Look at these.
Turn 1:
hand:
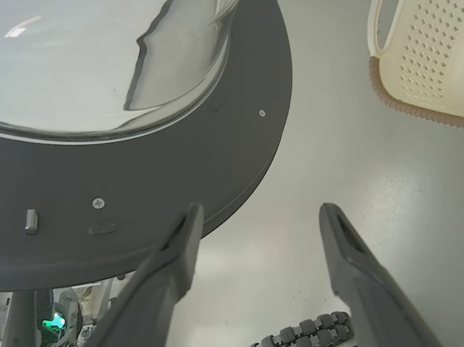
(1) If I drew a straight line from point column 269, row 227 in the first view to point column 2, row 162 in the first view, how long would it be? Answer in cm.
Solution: 61.4 centimetres
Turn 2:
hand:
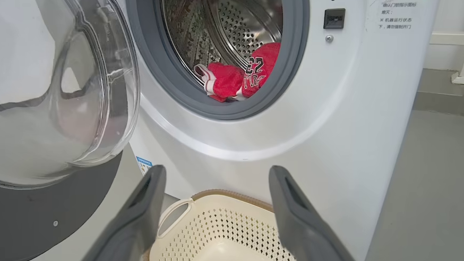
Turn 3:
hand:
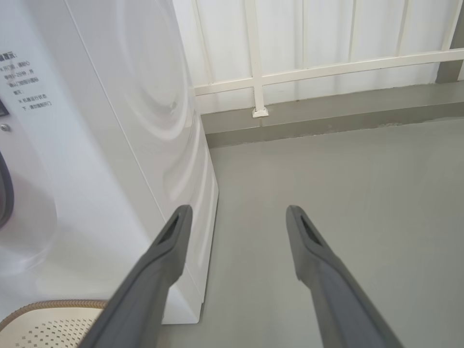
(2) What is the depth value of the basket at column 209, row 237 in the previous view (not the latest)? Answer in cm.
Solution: 60.4 centimetres
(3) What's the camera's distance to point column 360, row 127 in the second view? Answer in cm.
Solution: 35.5 centimetres
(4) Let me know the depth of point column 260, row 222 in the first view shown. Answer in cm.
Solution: 77.1 centimetres
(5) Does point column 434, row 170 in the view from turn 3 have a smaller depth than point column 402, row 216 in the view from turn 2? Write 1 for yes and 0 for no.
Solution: 0
